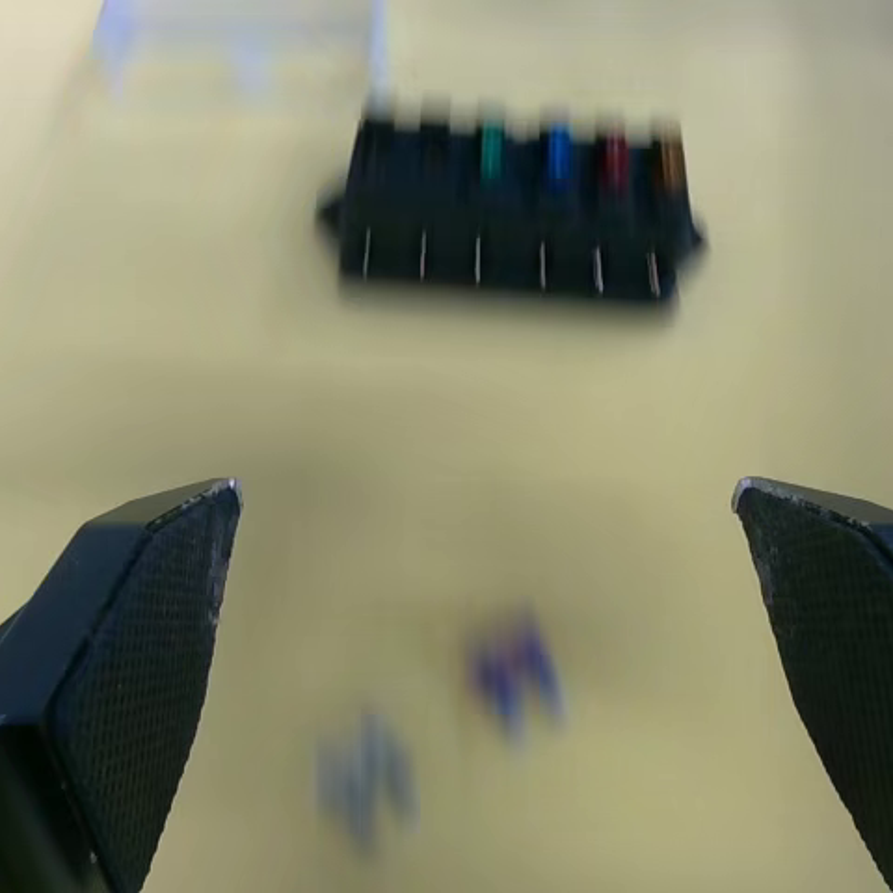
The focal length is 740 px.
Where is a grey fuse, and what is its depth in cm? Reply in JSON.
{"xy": [367, 780], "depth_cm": 13.4}
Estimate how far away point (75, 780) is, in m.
0.058
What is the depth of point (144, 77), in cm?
25.4
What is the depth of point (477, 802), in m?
0.134
